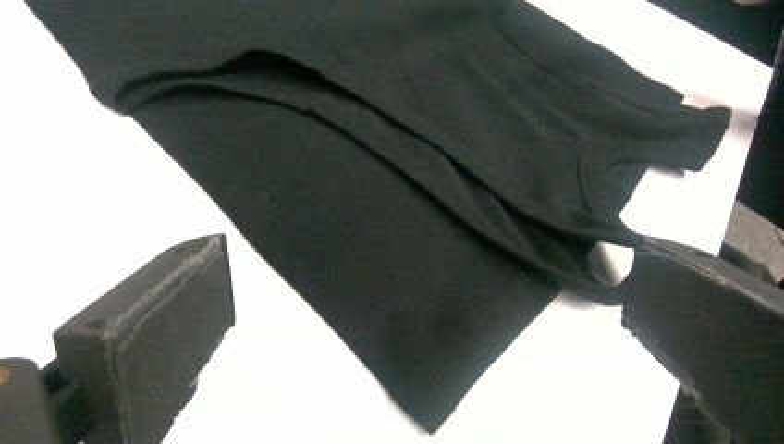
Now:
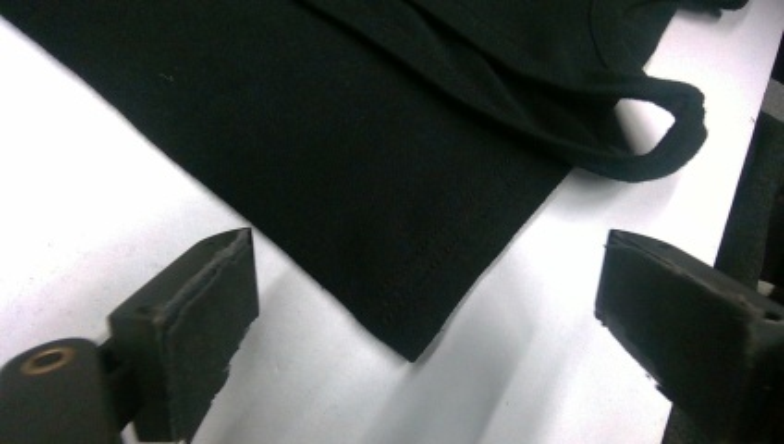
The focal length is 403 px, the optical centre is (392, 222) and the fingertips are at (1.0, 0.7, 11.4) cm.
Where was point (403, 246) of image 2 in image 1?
[428, 340]
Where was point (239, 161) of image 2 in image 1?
[310, 261]
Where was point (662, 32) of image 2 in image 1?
[635, 186]
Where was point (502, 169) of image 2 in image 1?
[506, 286]
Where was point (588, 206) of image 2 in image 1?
[574, 320]
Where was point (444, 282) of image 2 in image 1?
[460, 372]
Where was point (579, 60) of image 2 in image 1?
[570, 205]
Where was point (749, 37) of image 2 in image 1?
[708, 194]
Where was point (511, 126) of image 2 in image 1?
[514, 254]
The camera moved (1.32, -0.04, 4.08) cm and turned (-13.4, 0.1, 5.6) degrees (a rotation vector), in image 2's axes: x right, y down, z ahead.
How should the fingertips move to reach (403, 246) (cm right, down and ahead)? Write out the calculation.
Same point in image 1: (428, 340)
Lens distortion: small
Without the rotation = (428, 340) rotated by (13.4, -0.1, -5.6) degrees = (432, 239)
Shift in x = 432 - 403 = 29 px
Pixels from centre = 432 - 392 = 40 px
Depth = (focal length * move right - pixels from centre * move ahead) / shift = (403 * 1.32 - 40 * 4.08) / 29 = (531.96 - 163.2) / 29 = 368.76 / 29 = 12.7 cm
Right of the camera = (x - centre x) * depth / focal length = (403 - 392) * 12.7 / 403 = 0.3 cm
Down from the camera = (y - centre y) * depth / focal length = (246 - 222) * 12.7 / 403 = 0.8 cm
Offset = (right, down, depth) - fingertips = (0.3, 0.8, 12.7) - (1.0, 0.7, 11.4) = (-0.7, 0.1, 1.3) cm
Between the fingers? maybe
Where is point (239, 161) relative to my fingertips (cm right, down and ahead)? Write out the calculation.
Same point in image 1: (310, 261)
Lens distortion: small
Without the rotation = (310, 261) rotated by (13.4, -0.1, -5.6) degrees = (309, 174)
Shift in x = 309 - 239 = 70 px
Pixels from centre = 309 - 392 = -83 px
Depth = (focal length * move right - pixels from centre * move ahead) / shift = (403 * 1.32 - (-83) * 4.08) / 70 = (531.96 - (-338.64)) / 70 = 870.6 / 70 = 12.4 cm
Right of the camera = (x - centre x) * depth / focal length = (239 - 392) * 12.4 / 403 = -4.7 cm
Down from the camera = (y - centre y) * depth / focal length = (161 - 222) * 12.4 / 403 = -1.9 cm
Offset = (right, down, depth) - fingertips = (-4.7, -1.9, 12.4) - (1.0, 0.7, 11.4) = (-5.7, -2.6, 1.0) cm
Between the fingers? no
